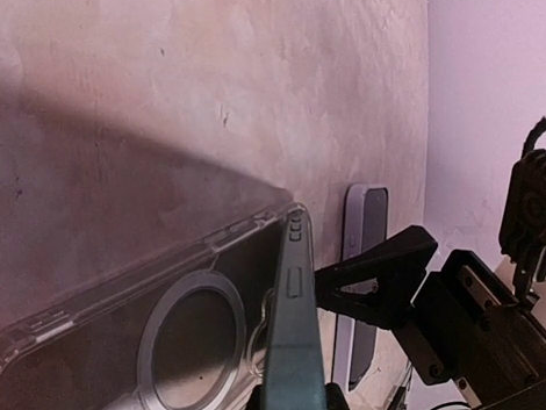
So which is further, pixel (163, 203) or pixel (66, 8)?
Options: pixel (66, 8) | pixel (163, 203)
pixel (163, 203)
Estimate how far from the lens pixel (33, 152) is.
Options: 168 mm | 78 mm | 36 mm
78 mm
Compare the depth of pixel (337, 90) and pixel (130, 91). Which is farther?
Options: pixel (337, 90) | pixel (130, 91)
pixel (337, 90)
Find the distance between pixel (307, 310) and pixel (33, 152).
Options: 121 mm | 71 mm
71 mm
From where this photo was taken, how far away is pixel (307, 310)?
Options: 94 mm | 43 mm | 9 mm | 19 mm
94 mm
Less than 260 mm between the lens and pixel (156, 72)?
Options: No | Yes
Yes
